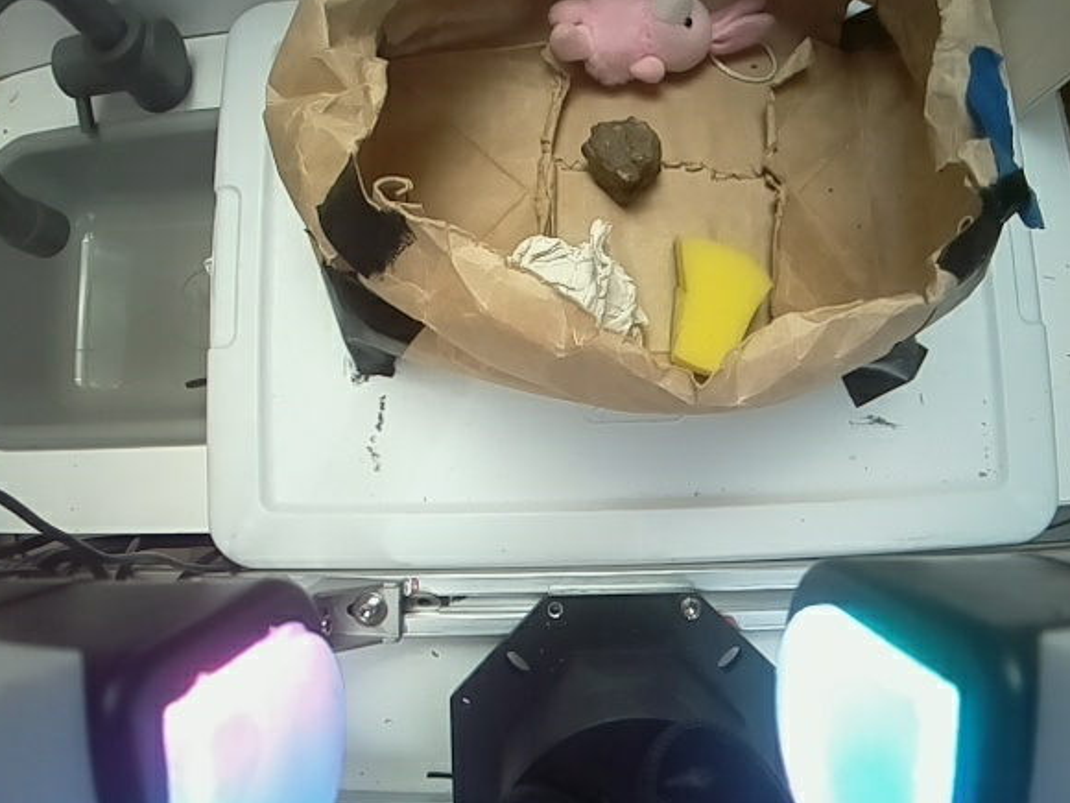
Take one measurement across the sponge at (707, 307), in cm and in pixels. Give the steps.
Physical size ~ 3.5 cm
Endpoints: (674, 306), (759, 311)
Apparent size = sqrt((759 - 674)**2 + (311 - 306)**2) = 85 px
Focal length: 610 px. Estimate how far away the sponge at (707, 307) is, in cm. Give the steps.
Distance from the camera = focal length * physical size / apparent size = 610 * 3.5 / 85 = 25.1 cm
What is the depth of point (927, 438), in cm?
28.4
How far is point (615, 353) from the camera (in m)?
0.163
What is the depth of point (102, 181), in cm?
35.4
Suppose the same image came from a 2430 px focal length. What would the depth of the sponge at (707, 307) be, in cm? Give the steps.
Distance from the camera = focal length * physical size / apparent size = 2430 * 3.5 / 85 = 100.1 cm
